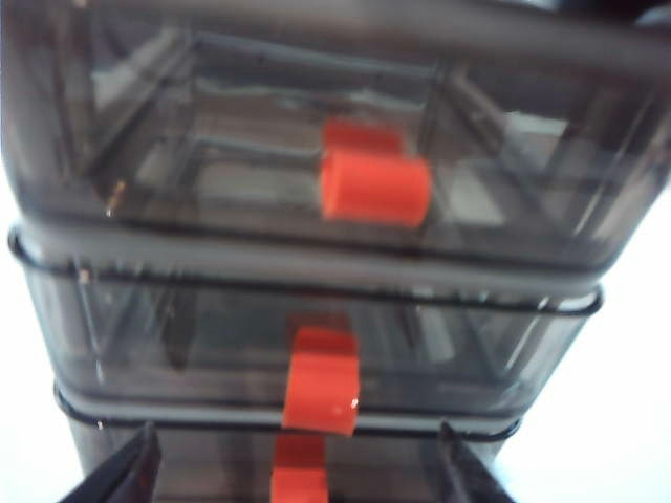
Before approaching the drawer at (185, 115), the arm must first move nineteen millimetres to the left and sixty millimetres up.
